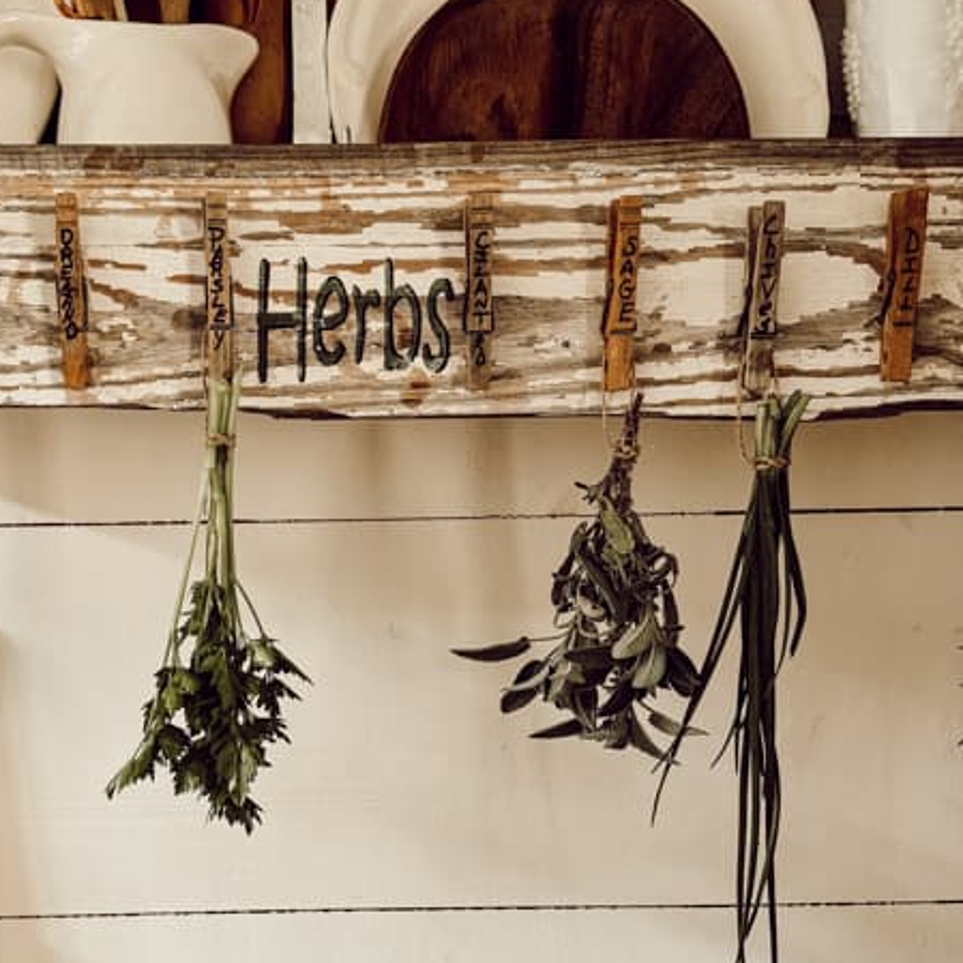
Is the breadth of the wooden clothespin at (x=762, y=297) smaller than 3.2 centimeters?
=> Yep.
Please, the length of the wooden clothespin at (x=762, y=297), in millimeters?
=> About 79 millimeters.
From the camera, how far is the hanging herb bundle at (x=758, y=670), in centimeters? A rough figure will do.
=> About 94 centimeters.
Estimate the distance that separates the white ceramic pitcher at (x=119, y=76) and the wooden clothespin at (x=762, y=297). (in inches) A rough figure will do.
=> About 11 inches.
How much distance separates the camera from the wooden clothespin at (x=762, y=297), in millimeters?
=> About 959 millimeters.
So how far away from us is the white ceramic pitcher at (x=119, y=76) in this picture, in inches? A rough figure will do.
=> About 39 inches.
